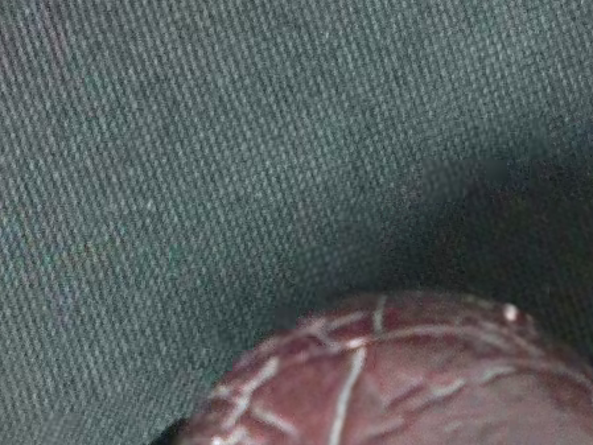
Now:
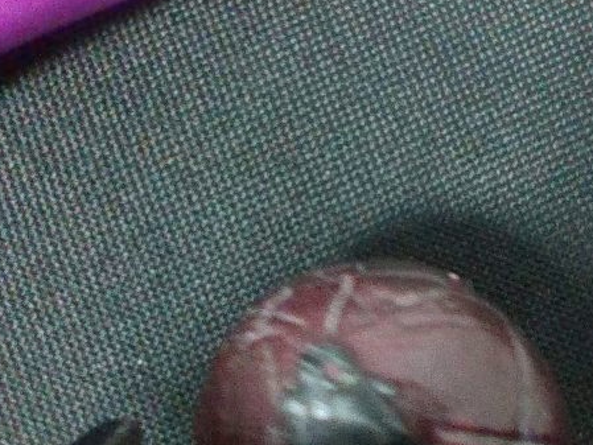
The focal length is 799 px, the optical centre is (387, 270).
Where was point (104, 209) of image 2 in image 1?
[115, 61]
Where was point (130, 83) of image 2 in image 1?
out of view
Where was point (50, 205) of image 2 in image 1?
[64, 54]
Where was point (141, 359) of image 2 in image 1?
[149, 204]
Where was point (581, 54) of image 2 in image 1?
out of view
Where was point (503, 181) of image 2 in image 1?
[492, 54]
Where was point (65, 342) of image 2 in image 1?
[78, 185]
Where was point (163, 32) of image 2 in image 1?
out of view
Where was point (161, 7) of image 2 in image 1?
out of view
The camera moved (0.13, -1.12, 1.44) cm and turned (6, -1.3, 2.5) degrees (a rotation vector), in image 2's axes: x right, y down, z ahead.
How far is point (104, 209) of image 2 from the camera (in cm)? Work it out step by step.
Match in image 1: (115, 61)
Lens distortion: small
With the camera's turn undone = (115, 61) rotated by (-6, 1.3, -2.5) degrees = (134, 161)
Disparity in y = 161 - 209 = -48 px
Pixels from centre = 161 - 270 = -109 px
Depth = (focal length · move down - pixels from centre · move ahead) / disparity = (799 · (-1.12) - (-109) · 1.44) / (-48) = (-894.88 - (-156.96)) / (-48) = -737.92 / (-48) = 15.4 cm
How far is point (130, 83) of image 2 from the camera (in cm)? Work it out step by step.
Match in image 1: out of view, so can't triangulate
Depth ≈ 16.2 cm
